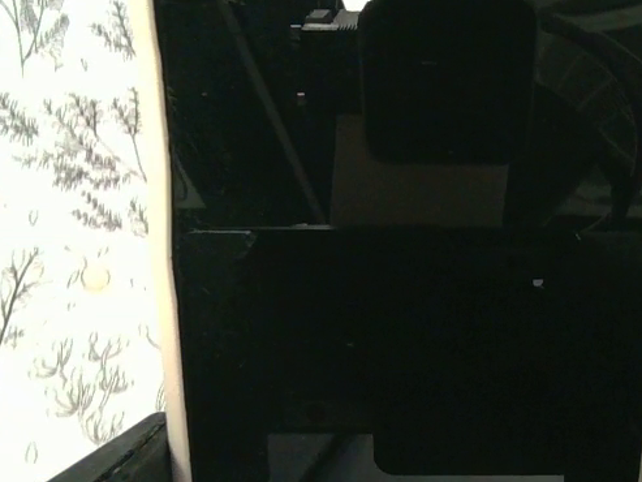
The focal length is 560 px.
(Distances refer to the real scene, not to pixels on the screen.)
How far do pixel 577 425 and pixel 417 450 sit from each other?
2.2 cm

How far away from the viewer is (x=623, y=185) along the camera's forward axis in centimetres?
6.3

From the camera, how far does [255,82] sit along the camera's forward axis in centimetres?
6.8

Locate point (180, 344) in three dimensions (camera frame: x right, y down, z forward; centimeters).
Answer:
(-1.8, 1.3, 7.5)

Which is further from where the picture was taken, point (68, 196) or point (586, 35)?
point (68, 196)

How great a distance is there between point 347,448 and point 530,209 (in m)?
0.039

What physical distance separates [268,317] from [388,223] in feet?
0.063

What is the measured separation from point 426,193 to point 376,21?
0.81 inches

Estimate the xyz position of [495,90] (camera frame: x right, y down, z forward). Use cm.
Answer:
(2.0, -1.8, 6.3)

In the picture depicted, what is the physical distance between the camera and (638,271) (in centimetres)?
6.5

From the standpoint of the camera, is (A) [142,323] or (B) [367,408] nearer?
(B) [367,408]

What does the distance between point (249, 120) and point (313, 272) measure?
2.0 cm

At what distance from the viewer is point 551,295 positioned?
2.64 inches

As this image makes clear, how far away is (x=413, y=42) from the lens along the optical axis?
0.207 ft

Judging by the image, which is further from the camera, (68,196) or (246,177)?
(68,196)

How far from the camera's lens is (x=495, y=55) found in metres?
0.062

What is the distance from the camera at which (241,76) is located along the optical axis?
6.8 cm

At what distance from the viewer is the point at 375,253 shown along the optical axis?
0.069m

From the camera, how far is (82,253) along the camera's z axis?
20.5cm

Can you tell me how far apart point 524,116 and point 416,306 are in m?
0.027

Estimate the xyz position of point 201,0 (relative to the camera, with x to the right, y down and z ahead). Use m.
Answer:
(-0.014, -0.028, 0.067)
